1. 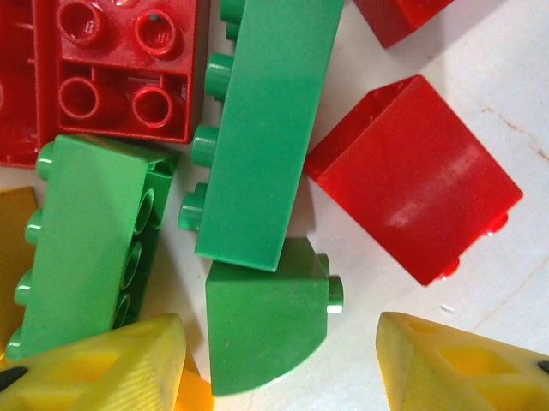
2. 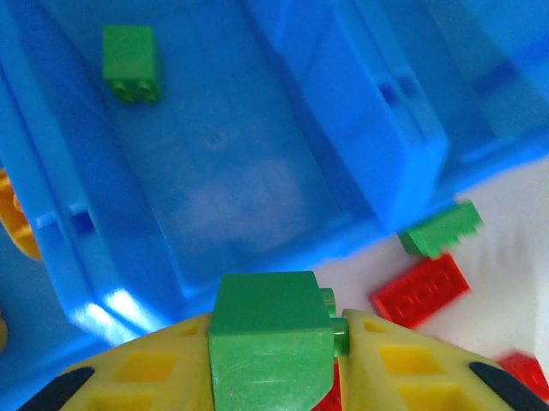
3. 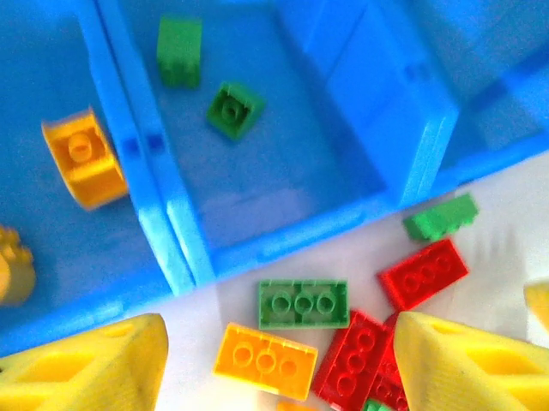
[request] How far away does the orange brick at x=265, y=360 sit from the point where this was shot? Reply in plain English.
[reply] It's roughly 22.2 centimeters from the lens.
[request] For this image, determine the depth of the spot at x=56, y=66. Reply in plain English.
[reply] The spot at x=56, y=66 sits about 26.3 centimeters away.
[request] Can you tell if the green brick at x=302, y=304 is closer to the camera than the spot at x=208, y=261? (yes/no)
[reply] no
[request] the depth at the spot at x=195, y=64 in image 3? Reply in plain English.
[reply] I'd say 25.7 centimeters.
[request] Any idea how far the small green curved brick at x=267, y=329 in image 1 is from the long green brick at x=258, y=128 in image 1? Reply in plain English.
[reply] 4.6 centimeters or so.
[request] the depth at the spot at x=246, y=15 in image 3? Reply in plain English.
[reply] About 30.6 centimeters.
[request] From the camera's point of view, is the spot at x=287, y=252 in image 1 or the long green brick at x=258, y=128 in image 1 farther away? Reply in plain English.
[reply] The spot at x=287, y=252 in image 1 is further.
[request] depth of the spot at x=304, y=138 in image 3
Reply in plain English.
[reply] 28.7 centimeters, roughly.
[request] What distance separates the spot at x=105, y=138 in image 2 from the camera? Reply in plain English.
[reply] That's 20.3 centimeters.
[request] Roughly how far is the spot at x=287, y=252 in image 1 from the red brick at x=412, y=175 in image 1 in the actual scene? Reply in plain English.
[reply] Just about 3.9 centimeters.
